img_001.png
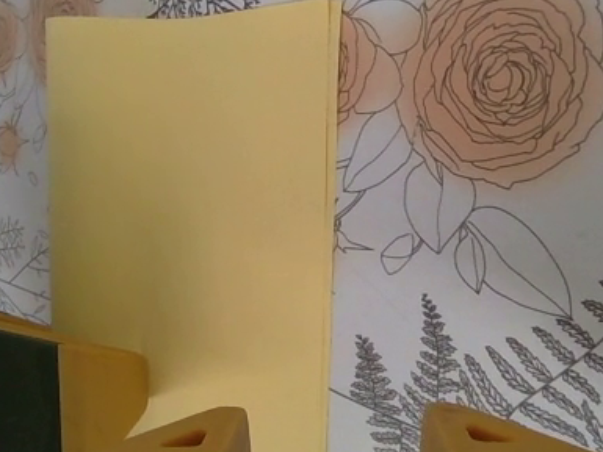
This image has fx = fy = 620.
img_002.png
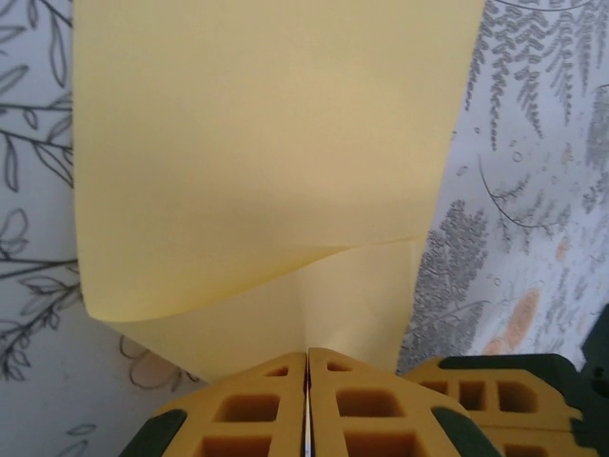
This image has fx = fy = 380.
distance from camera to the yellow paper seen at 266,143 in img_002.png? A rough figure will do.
8 cm
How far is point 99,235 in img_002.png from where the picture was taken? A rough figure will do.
6 cm
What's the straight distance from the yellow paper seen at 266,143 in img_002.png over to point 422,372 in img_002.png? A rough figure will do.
10 cm
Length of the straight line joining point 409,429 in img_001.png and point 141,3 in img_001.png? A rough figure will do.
13 cm
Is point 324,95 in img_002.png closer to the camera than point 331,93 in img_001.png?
yes
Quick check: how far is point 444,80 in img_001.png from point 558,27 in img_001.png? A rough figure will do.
2 cm
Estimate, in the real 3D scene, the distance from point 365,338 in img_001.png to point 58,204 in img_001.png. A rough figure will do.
11 cm
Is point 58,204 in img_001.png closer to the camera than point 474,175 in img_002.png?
no
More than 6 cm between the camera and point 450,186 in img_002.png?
yes
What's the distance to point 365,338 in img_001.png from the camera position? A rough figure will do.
14 cm
